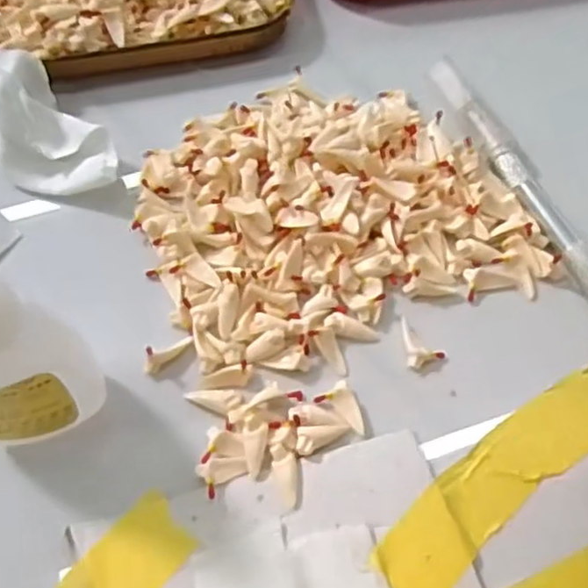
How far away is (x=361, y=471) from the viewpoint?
18.2cm

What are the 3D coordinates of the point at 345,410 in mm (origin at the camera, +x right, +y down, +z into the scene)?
(14, 33, 190)

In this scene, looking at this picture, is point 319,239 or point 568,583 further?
point 319,239

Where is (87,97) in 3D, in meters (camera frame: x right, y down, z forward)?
(-0.074, -0.070, 0.247)

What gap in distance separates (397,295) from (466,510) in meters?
0.067

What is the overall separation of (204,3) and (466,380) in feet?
0.528

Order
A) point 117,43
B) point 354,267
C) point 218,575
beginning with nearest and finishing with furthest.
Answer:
1. point 218,575
2. point 354,267
3. point 117,43

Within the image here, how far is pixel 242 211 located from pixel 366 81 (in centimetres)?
8.4

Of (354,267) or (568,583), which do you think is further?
(354,267)

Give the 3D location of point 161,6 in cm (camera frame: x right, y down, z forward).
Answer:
(-4.9, -10.6, 26.0)

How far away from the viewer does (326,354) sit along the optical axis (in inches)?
7.82

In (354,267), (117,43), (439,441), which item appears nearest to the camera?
(439,441)

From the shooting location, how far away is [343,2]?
10.95 inches

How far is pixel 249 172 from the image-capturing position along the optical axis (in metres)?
0.223

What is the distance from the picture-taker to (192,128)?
237 millimetres

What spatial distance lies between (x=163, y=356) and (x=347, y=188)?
3.05 inches

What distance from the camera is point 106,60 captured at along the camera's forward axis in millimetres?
247

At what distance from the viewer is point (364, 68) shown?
26.6cm

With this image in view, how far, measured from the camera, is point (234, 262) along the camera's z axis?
0.688ft

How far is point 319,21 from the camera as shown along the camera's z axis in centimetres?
27.5

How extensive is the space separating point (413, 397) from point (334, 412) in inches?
0.94

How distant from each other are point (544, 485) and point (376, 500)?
0.151 feet

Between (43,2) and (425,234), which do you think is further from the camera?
(43,2)
